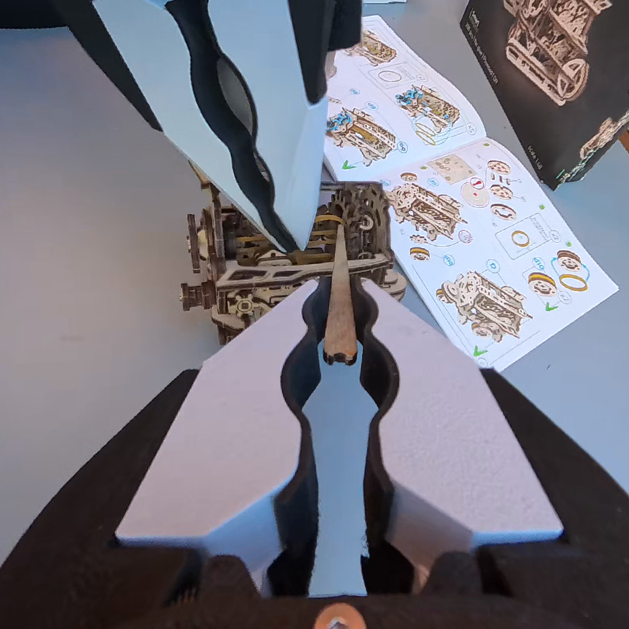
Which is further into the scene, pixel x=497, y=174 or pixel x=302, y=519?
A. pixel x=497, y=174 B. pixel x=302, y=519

A. pixel x=497, y=174

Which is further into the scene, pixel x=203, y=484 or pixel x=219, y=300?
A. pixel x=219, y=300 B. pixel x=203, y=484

A. pixel x=219, y=300

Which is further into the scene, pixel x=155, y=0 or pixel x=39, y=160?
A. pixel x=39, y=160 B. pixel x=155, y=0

A. pixel x=39, y=160

